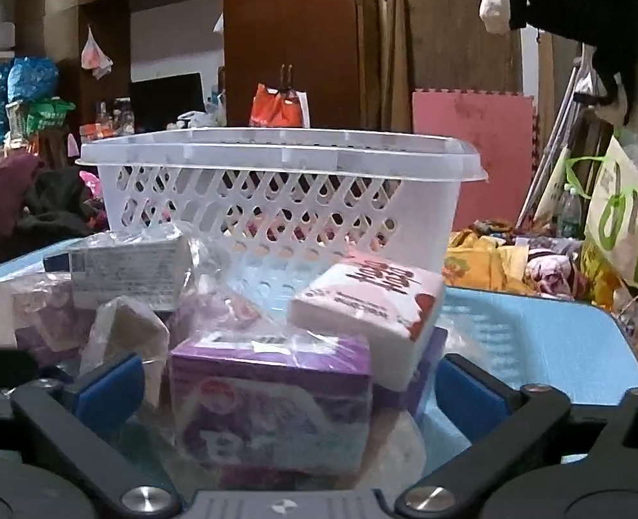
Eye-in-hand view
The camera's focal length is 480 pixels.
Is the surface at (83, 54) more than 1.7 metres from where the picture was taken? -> Yes.
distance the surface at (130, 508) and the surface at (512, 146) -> Approx. 285.5 centimetres.
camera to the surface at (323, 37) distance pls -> Approx. 232.3 centimetres.
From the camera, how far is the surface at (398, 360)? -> Approx. 17.3 centimetres.
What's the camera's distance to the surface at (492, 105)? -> Approx. 255.7 centimetres.
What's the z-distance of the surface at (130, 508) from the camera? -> Approx. 5.4 centimetres.
